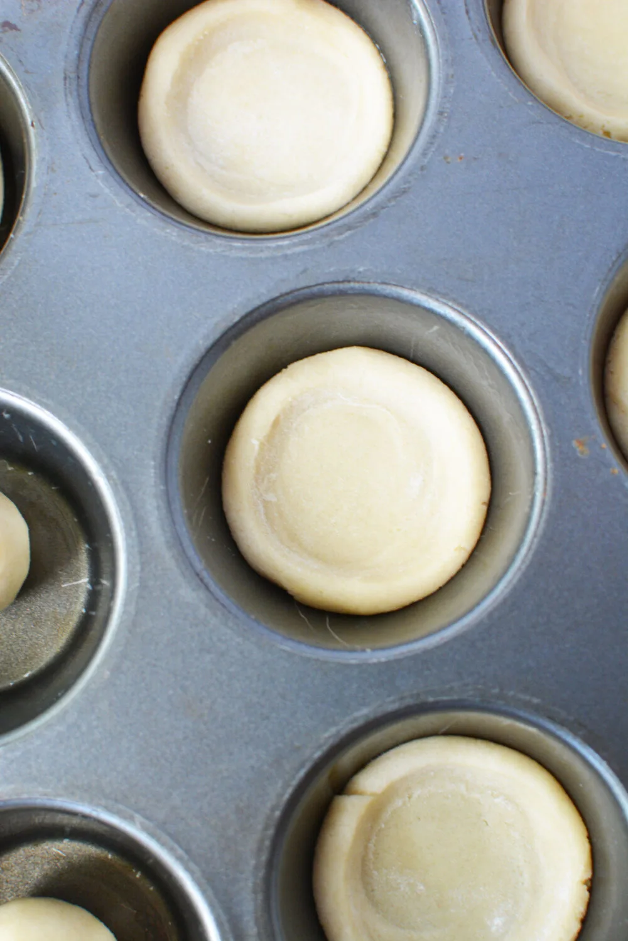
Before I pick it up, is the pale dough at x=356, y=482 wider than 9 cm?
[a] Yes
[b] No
b
